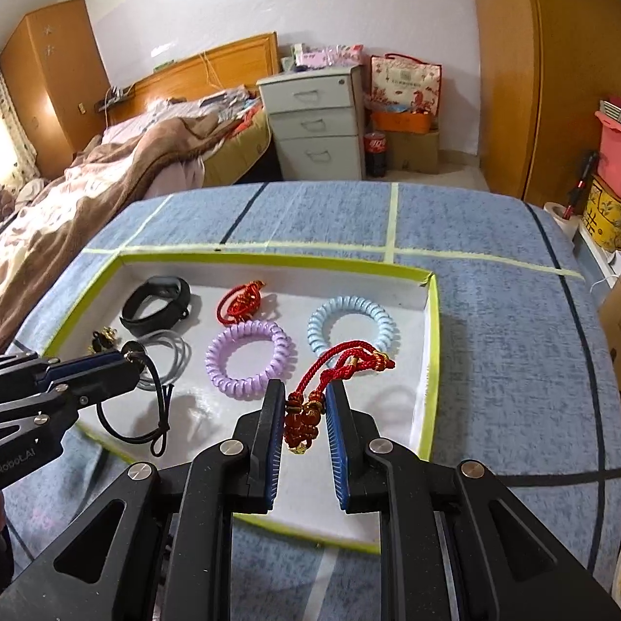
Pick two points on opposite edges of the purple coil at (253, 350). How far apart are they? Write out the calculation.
True size: about 5.3 cm
Endpoints: (215, 385), (280, 328)
Size in pixels = sqrt((280 - 215)^2 + (385 - 328)^2) = 86 px
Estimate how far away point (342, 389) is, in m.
0.11
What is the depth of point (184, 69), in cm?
126.6
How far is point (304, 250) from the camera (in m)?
0.25
